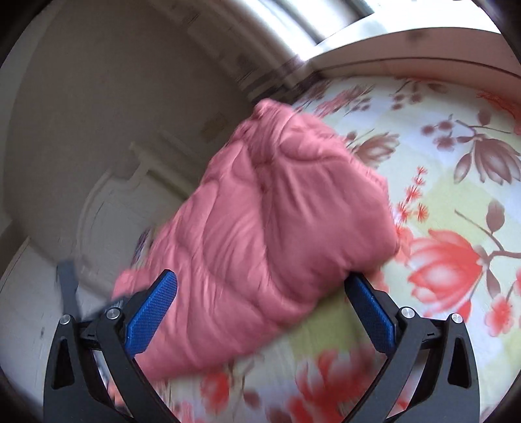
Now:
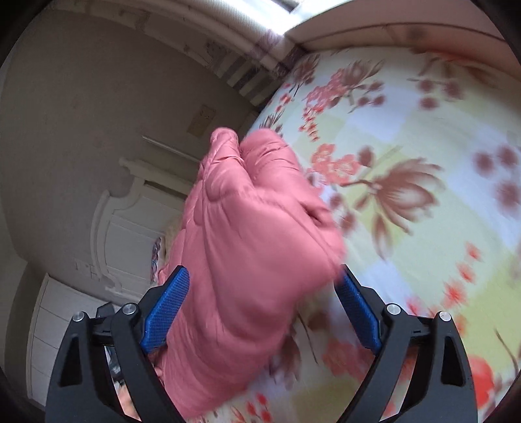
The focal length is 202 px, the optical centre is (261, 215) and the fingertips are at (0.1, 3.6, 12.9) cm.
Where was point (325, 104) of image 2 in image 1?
[329, 111]
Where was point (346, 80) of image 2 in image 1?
[347, 97]
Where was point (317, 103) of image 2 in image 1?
[323, 111]
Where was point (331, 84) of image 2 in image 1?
[336, 99]
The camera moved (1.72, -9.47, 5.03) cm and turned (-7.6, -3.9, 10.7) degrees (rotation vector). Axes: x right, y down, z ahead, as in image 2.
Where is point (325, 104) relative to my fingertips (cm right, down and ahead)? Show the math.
Match in image 1: (329, 111)
Lens distortion: too large to triangulate
Estimated depth ~ 20.4 cm
Right of the camera ~ 7.6 cm
Down from the camera ~ -13.1 cm
Offset = (right, down, depth) - fingertips = (7.6, -13.1, 20.4) - (0.1, 3.6, 12.9) = (7.5, -16.7, 7.5) cm
Between the fingers? no
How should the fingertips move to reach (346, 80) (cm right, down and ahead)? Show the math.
Match in image 1: (347, 97)
Lens distortion: too large to triangulate
Estimated depth ~ 18.2 cm
Right of the camera ~ 10.0 cm
Down from the camera ~ -15.8 cm
Offset = (right, down, depth) - fingertips = (10.0, -15.8, 18.2) - (0.1, 3.6, 12.9) = (9.9, -19.4, 5.3) cm
Between the fingers? no
